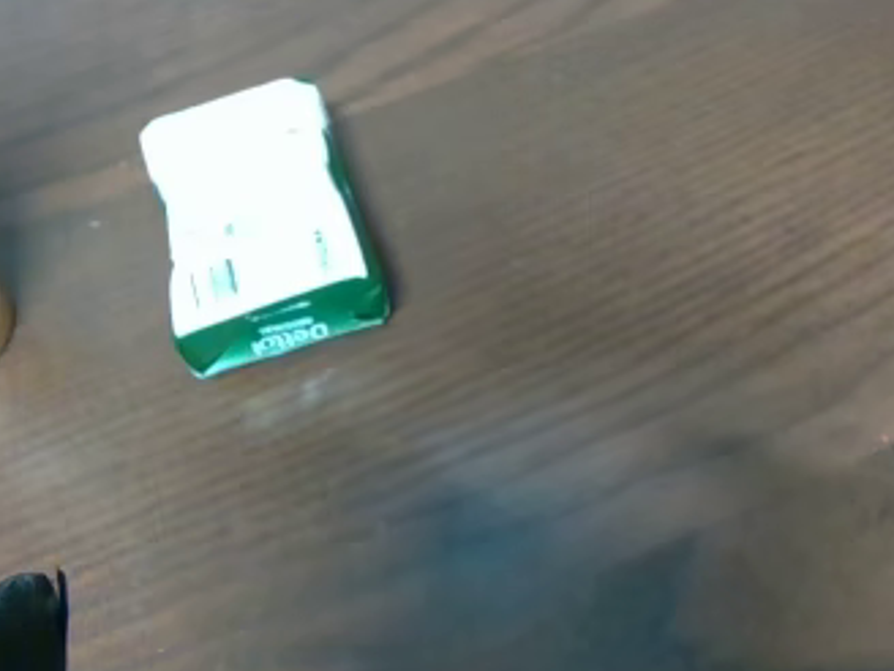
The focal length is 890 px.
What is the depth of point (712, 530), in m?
0.21
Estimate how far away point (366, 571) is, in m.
0.21
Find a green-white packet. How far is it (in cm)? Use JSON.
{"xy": [273, 282], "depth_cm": 23.4}
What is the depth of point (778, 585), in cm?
19.9
